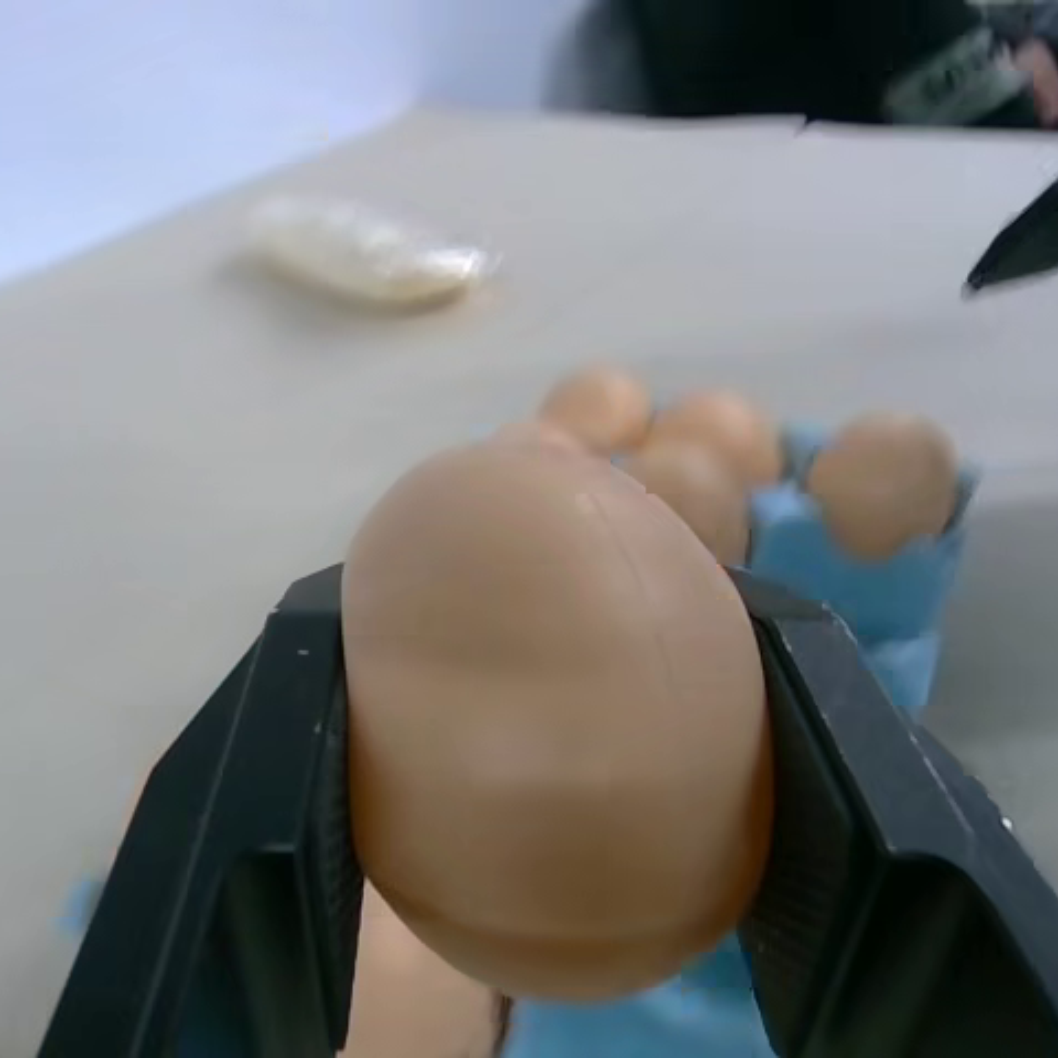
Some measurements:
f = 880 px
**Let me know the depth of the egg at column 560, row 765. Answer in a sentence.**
The egg at column 560, row 765 has a depth from the camera of 6.5 centimetres.

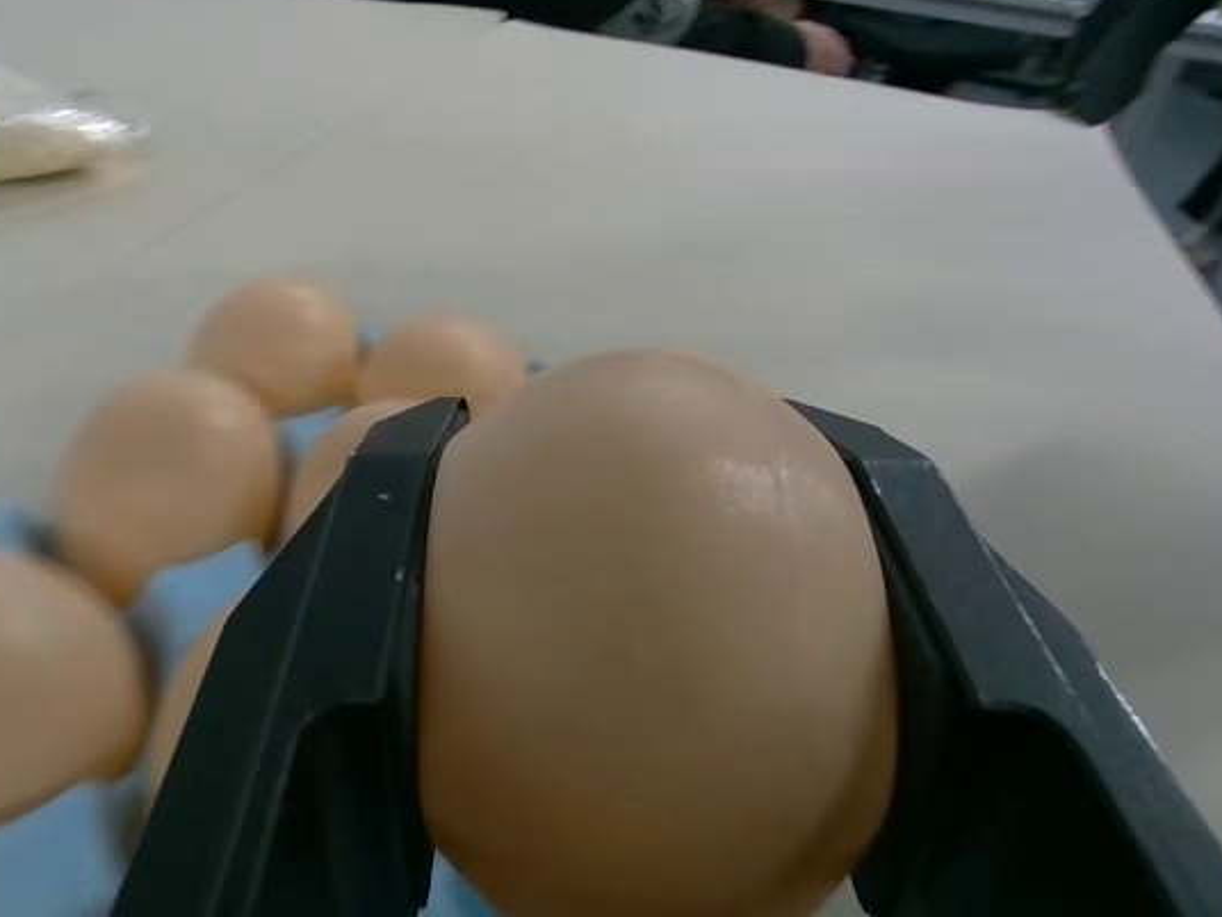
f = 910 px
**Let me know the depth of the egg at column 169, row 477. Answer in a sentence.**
The egg at column 169, row 477 has a depth from the camera of 16.9 centimetres.

